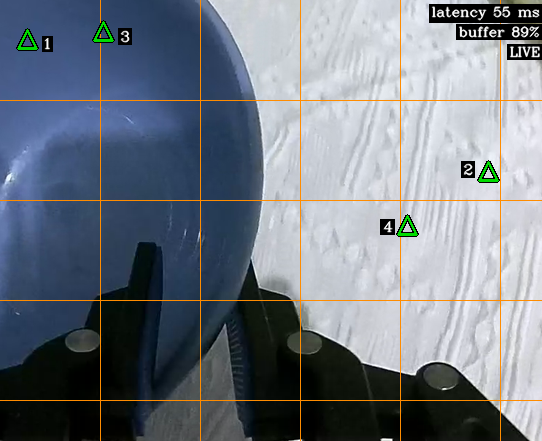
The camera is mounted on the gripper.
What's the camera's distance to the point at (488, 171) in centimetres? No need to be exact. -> 20 cm
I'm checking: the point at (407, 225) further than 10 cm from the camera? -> Yes
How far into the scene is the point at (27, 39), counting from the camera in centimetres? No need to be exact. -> 15 cm
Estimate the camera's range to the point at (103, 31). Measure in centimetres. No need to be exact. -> 15 cm
